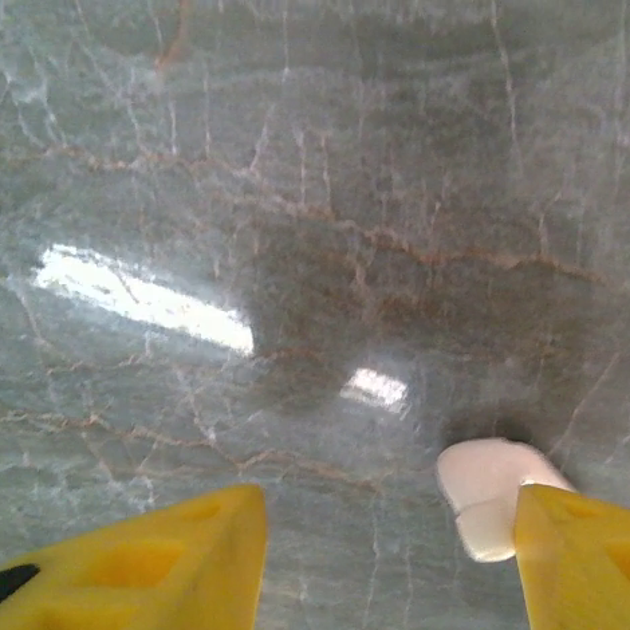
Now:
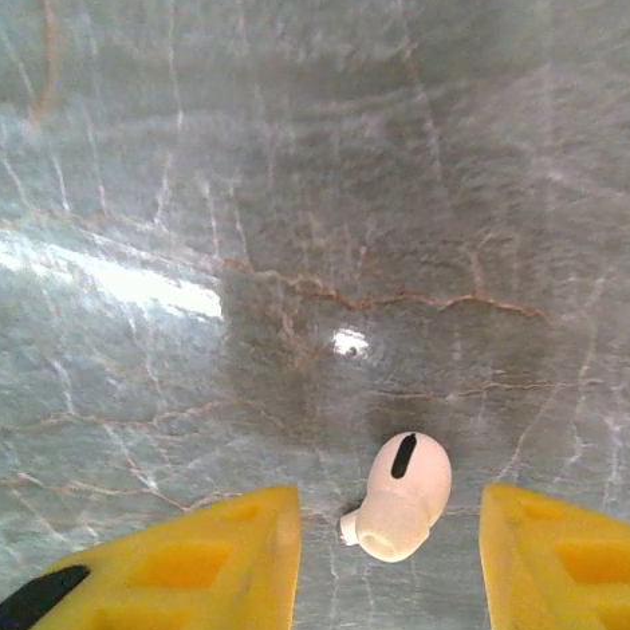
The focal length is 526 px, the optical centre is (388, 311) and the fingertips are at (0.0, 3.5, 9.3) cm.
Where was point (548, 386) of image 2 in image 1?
[606, 357]
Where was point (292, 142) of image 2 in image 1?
[383, 98]
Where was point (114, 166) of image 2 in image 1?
[222, 115]
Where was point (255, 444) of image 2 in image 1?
[315, 399]
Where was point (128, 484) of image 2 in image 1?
[189, 434]
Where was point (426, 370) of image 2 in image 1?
[488, 331]
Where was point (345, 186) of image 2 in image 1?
[426, 142]
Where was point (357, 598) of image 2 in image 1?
[396, 580]
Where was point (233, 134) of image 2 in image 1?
[331, 89]
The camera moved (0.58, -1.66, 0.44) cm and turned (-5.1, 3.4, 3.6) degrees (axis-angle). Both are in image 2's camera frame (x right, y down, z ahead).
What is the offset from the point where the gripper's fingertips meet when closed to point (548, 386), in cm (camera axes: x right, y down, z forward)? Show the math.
Same point in image 1: (606, 357)
Lens distortion: small
With the camera's turn undone = (606, 357) rotated by (5.1, -3.4, -3.6) degrees = (571, 297)
Parallax in y = 297 - 386 = -89 px
Pixels from centre = 297 - 311 = -14 px
Depth = (focal length × move down - pixels from centre × move ahead) / parallax = (526 × (-1.66) - (-14) × 0.44) / (-89) = (-873.16 - (-6.16)) / (-89) = -867 / (-89) = 9.7 cm
Right of the camera = (x - centre x) × depth / focal length = (548 - 388) × 9.7 / 526 = 3.0 cm
Down from the camera = (y - centre y) × depth / focal length = (386 - 311) × 9.7 / 526 = 1.4 cm
Offset = (right, down, depth) - fingertips = (3.0, 1.4, 9.7) - (0.0, 3.5, 9.3) = (3.0, -2.1, 0.4) cm
Is that point where the fingertips would close? maybe
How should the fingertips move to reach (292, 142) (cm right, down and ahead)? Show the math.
Same point in image 1: (383, 98)
Lens distortion: small
With the camera's turn undone = (383, 98) rotated by (5.1, -3.4, -3.6) degrees = (335, 42)
Parallax in y = 42 - 142 = -100 px
Pixels from centre = 42 - 311 = -269 px
Depth = (focal length × move down - pixels from centre × move ahead) / parallax = (526 × (-1.66) - (-269) × 0.44) / (-100) = (-873.16 - (-118.36)) / (-100) = -754.8 / (-100) = 7.5 cm
Right of the camera = (x - centre x) × depth / focal length = (292 - 388) × 7.5 / 526 = -1.4 cm
Down from the camera = (y - centre y) × depth / focal length = (142 - 311) × 7.5 / 526 = -2.4 cm
Offset = (right, down, depth) - fingertips = (-1.4, -2.4, 7.5) - (0.0, 3.5, 9.3) = (-1.4, -5.9, -1.8) cm
Is that point where the fingertips would close? no
